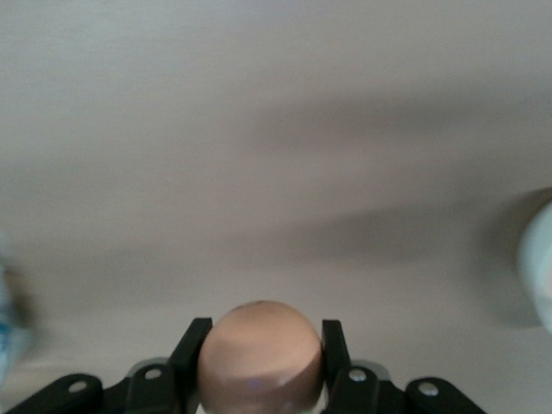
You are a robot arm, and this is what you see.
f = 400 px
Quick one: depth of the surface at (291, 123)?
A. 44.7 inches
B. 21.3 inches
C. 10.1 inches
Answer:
C
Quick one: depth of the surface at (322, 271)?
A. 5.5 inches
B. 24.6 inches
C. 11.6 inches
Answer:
C
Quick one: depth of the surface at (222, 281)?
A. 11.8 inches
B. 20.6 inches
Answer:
A
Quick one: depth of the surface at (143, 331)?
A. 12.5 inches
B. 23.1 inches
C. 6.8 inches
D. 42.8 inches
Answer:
A
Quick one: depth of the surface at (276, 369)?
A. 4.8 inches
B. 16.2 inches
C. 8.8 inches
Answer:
A
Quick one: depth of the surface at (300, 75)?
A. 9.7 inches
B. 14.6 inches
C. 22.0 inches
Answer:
A
